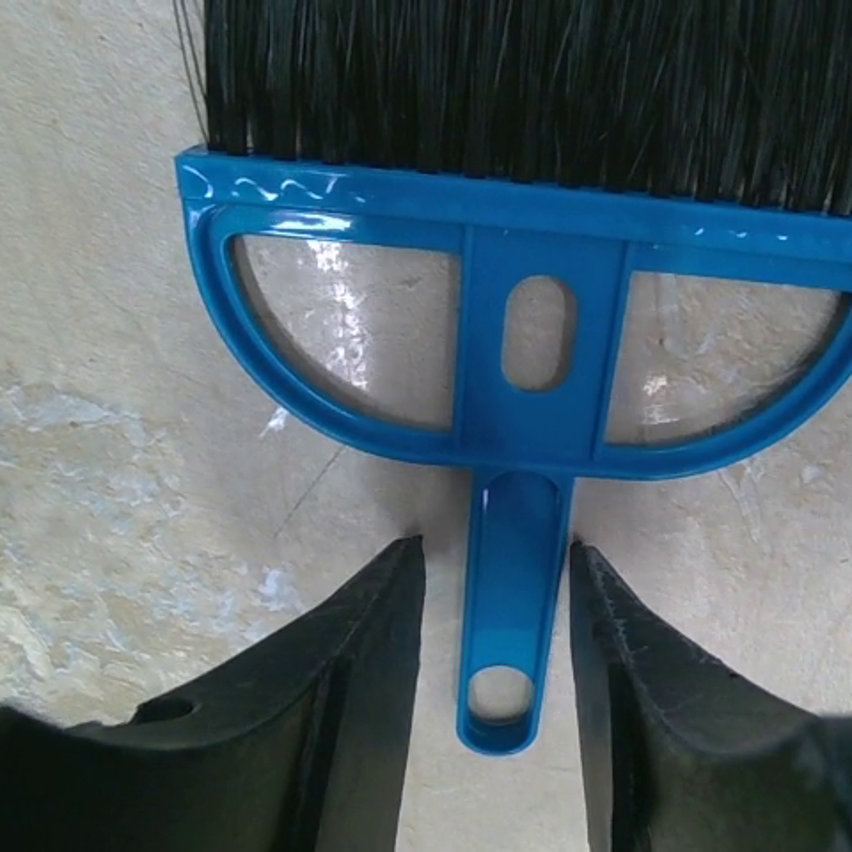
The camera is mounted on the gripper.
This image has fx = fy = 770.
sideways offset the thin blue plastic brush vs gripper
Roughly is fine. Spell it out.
Right seven millimetres.
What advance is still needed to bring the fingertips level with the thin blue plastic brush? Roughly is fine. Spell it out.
Seventeen millimetres.
